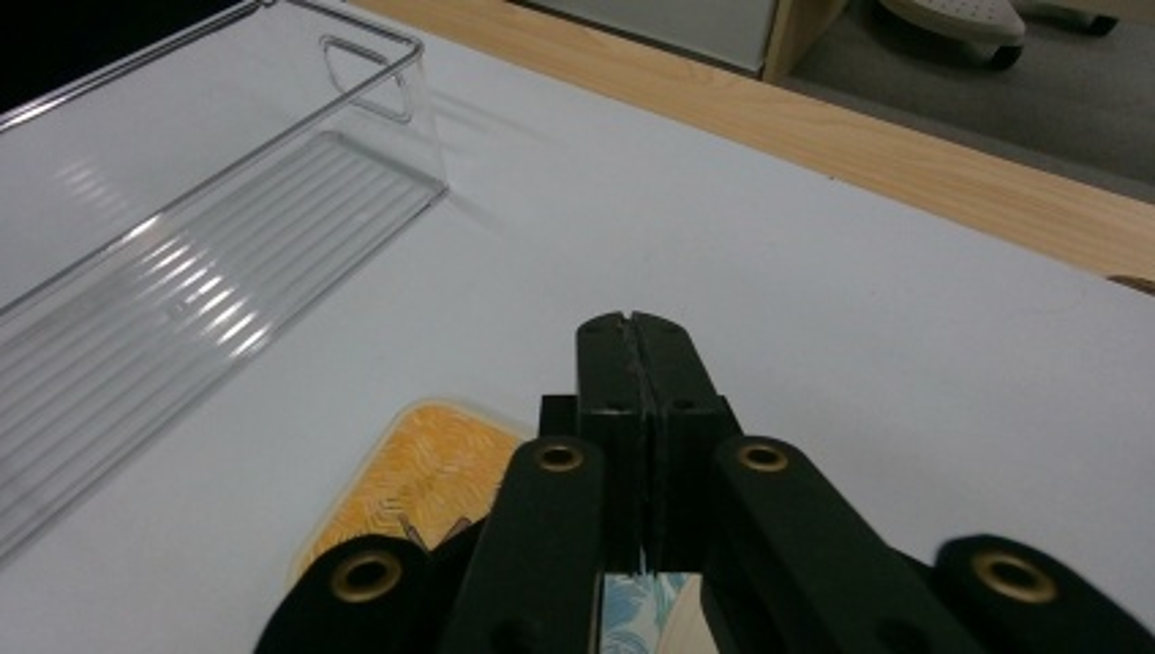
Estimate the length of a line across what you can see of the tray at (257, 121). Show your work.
Physical span ≈ 11.9 cm
Edges: (45, 101), (253, 353)
Apparent span = √((253 − 45)² + (353 − 101)²) = 327 px
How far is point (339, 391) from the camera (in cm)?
22.5
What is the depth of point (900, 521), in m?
0.191
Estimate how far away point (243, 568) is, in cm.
18.7
